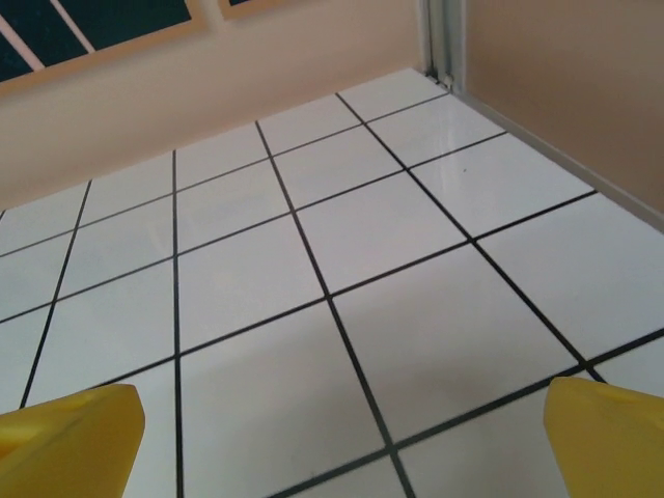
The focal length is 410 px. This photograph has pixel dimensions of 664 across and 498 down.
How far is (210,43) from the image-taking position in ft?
1.451

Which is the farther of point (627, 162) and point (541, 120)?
point (541, 120)

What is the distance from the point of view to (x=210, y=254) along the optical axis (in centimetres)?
31.7

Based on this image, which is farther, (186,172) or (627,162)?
(186,172)

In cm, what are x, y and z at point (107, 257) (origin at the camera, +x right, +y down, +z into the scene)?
(-19.1, 0.4, 34.6)

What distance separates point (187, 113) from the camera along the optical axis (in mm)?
475

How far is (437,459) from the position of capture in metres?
0.178

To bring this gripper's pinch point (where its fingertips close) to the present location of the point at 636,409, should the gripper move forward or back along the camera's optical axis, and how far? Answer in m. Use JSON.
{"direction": "back", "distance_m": 0.020}

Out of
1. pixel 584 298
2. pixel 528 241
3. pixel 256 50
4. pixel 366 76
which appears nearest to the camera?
pixel 584 298

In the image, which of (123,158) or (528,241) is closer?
(528,241)

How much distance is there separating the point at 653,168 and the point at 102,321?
1.288 feet

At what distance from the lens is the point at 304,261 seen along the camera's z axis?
0.944ft

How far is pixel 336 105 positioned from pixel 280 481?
38.6cm

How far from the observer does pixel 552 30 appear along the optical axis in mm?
338

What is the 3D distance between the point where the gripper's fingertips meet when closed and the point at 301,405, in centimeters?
12.7

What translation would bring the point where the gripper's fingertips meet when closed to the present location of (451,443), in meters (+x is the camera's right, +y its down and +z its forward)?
(0.052, 0.050, 0.089)

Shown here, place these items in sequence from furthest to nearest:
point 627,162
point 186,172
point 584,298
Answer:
point 186,172, point 627,162, point 584,298

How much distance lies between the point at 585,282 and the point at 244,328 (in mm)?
200

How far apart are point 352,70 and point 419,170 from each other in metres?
0.227

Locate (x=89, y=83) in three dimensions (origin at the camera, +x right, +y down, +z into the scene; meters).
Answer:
(-0.258, -0.181, 0.433)

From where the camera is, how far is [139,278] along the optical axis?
0.315 metres

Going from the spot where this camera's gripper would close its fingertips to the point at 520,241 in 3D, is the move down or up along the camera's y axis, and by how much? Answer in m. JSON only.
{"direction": "up", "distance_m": 0.042}

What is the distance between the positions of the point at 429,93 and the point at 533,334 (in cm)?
30.5

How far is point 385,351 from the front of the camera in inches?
8.77

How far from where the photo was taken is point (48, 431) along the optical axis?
0.070 metres

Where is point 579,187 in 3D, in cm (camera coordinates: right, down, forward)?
(17.1, -4.6, 28.0)

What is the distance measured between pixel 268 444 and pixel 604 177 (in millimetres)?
298
